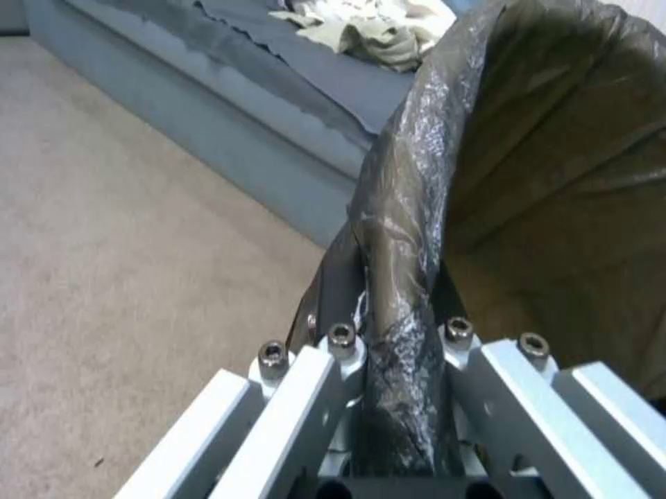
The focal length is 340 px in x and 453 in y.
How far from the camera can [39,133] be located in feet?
2.89

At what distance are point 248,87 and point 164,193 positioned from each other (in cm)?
29.2

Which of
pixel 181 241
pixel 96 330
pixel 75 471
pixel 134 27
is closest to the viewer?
pixel 75 471

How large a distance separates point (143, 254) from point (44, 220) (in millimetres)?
210

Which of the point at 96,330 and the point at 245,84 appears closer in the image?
the point at 96,330

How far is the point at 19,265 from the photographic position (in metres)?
0.60

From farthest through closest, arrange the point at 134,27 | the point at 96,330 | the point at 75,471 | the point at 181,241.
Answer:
1. the point at 134,27
2. the point at 181,241
3. the point at 96,330
4. the point at 75,471

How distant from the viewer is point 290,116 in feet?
2.42

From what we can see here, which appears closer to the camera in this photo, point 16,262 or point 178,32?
point 16,262

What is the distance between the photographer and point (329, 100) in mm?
679

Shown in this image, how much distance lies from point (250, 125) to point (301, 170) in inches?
6.41

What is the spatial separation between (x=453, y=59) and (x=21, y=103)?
127.0cm

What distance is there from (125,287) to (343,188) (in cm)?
44.9

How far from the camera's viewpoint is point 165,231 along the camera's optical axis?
752mm

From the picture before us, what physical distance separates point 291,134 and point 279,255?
0.21 m

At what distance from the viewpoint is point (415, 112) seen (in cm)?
13.5

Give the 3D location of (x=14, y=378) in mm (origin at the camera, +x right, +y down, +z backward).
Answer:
(-449, 127, -475)

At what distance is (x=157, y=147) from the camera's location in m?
0.97

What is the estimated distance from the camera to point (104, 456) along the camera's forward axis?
0.44 m

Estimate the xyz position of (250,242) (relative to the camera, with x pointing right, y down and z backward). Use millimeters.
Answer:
(-192, -24, -792)

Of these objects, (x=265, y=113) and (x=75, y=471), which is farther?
(x=265, y=113)

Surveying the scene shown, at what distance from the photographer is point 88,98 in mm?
1062

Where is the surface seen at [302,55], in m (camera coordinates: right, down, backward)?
(-0.072, -0.350, -0.785)
